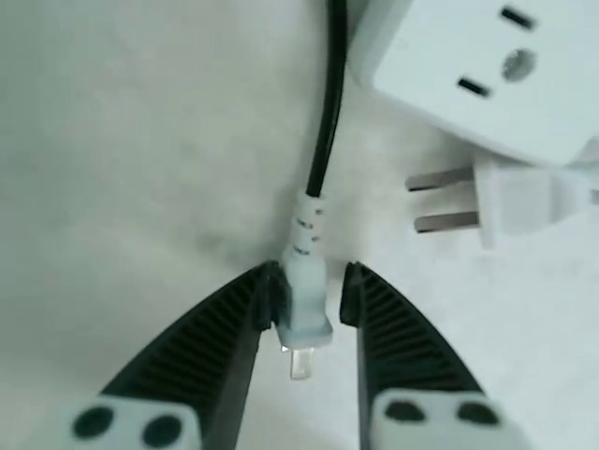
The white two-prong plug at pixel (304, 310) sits 4.5in from the camera.
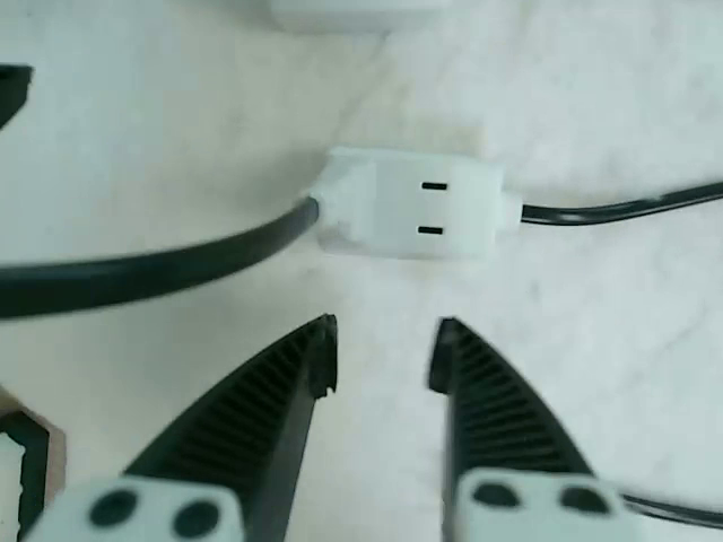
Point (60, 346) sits 6.5in from the camera.
